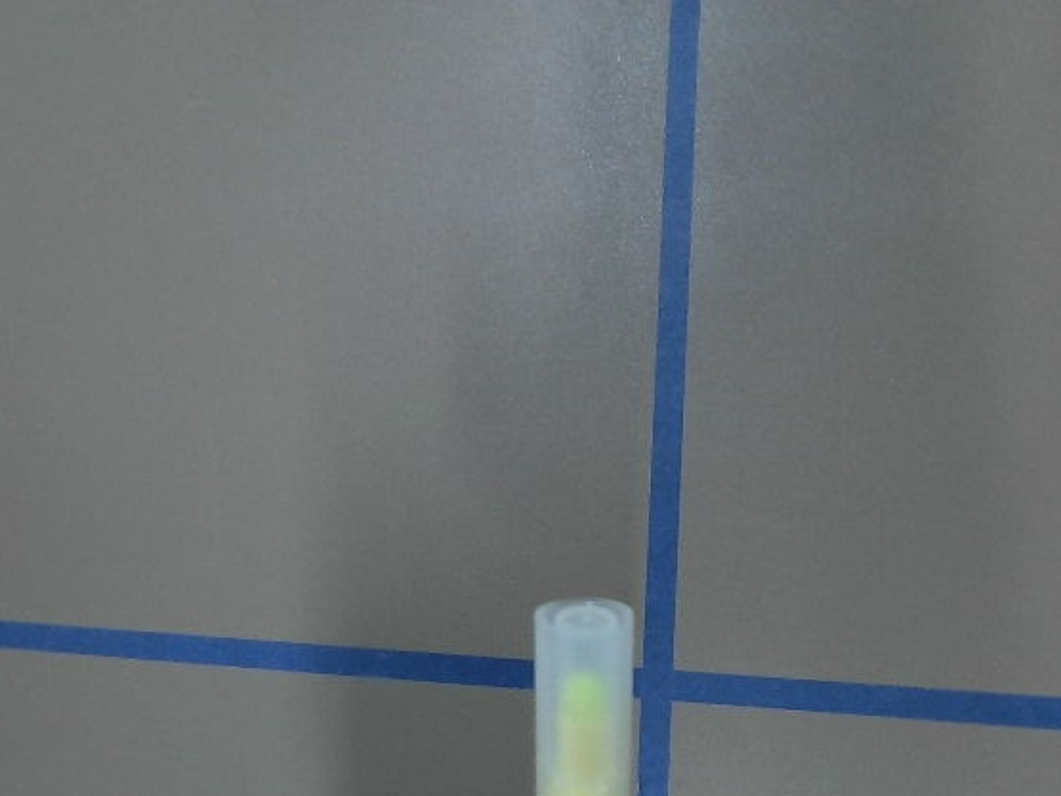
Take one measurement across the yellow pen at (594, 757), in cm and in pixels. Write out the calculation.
Physical size ≈ 1.6 cm
Edges: (537, 757), (630, 757)
Apparent size = 630 - 537 = 93 px
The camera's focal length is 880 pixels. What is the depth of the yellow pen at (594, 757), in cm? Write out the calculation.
Depth = focal length · physical size / apparent size = 880 · 1.6 / 93 = 15.1 cm
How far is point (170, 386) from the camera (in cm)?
32.4
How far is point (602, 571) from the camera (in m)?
0.297
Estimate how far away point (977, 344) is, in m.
0.284
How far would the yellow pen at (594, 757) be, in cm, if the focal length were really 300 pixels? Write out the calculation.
Depth = focal length · physical size / apparent size = 300 · 1.6 / 93 = 5.2 cm
